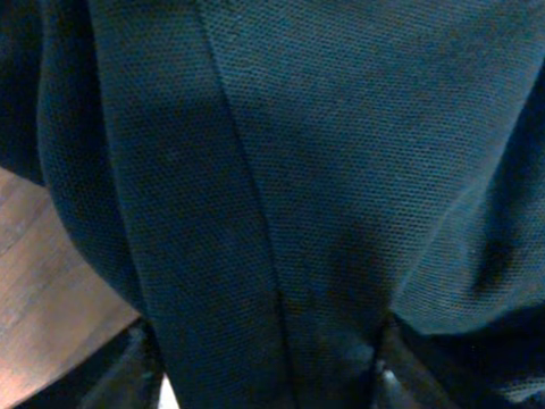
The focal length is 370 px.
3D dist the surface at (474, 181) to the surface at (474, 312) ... 3.4 centimetres.
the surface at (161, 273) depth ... 7.6 centimetres.
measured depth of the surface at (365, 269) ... 8.1 centimetres.
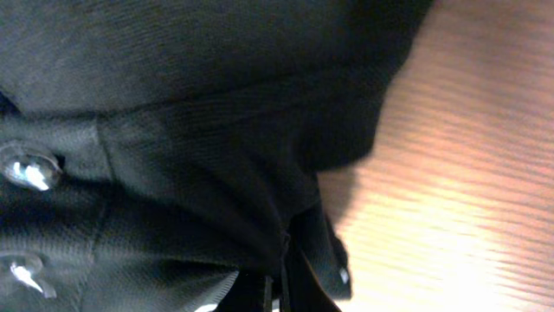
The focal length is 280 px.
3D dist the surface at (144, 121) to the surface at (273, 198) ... 5.7 centimetres.
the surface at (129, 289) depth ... 11.1 centimetres.
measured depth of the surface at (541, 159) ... 12.0 centimetres.
